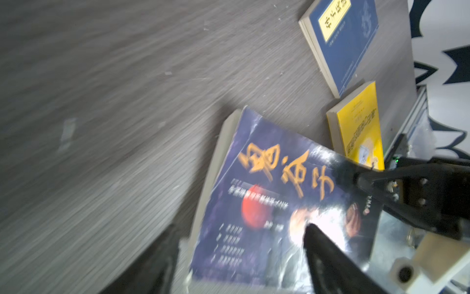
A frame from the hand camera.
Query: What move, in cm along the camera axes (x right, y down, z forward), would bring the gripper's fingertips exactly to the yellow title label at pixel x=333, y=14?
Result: [13.5, -22.1, 14.4]
